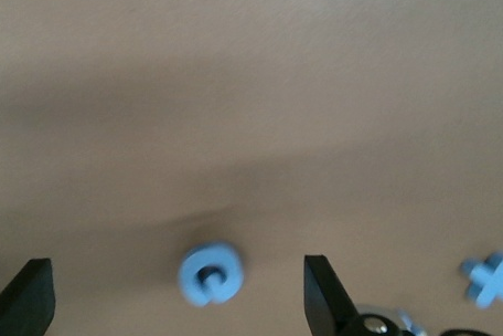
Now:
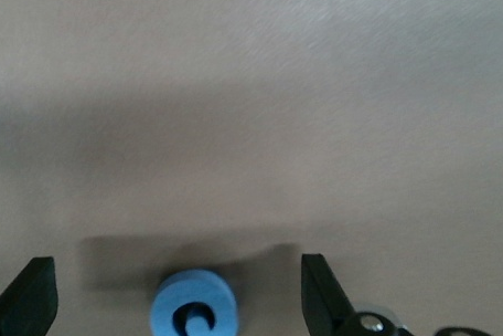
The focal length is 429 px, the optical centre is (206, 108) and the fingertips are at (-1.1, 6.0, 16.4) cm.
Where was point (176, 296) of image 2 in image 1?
[197, 262]
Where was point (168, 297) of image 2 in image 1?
[191, 264]
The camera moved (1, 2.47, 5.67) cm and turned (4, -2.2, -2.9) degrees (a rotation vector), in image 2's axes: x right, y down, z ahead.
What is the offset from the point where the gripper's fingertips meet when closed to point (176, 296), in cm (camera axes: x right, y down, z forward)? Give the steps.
Match in image 1: (197, 262)
Lens distortion: small
With the camera's turn undone = (197, 262) rotated by (-4, 2.2, 2.9) degrees = (205, 296)
Disparity in x = 205 - 176 = 29 px
Pixels from centre = 205 - 206 = -1 px
Depth = (focal length · move right - pixels from centre · move ahead) / disparity = (429 · 1 - (-1) · 5.67) / 29 = (429 - (-5.67)) / 29 = 434.67 / 29 = 15.0 cm
Right of the camera = (x - centre x) · depth / focal length = (176 - 206) · 15.0 / 429 = -1.0 cm
Down from the camera = (y - centre y) · depth / focal length = (296 - 108) · 15.0 / 429 = 6.6 cm
Offset = (right, down, depth) - fingertips = (-1.0, 6.6, 15.0) - (-1.1, 6.0, 16.4) = (0.1, 0.6, -1.4) cm
Would closing now pinch that exact spot? yes
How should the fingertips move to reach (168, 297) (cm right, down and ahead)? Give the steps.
Match in image 1: (191, 264)
Lens distortion: small
With the camera's turn undone = (191, 264) rotated by (-4, 2.2, 2.9) degrees = (198, 298)
Disparity in x = 198 - 168 = 30 px
Pixels from centre = 198 - 206 = -8 px
Depth = (focal length · move right - pixels from centre · move ahead) / disparity = (429 · 1 - (-8) · 5.67) / 30 = (429 - (-45.36)) / 30 = 474.36 / 30 = 15.8 cm
Right of the camera = (x - centre x) · depth / focal length = (168 - 206) · 15.8 / 429 = -1.4 cm
Down from the camera = (y - centre y) · depth / focal length = (297 - 108) · 15.8 / 429 = 7.0 cm
Offset = (right, down, depth) - fingertips = (-1.4, 7.0, 15.8) - (-1.1, 6.0, 16.4) = (-0.3, 1.0, -0.6) cm
Would closing now pinch that exact spot? yes
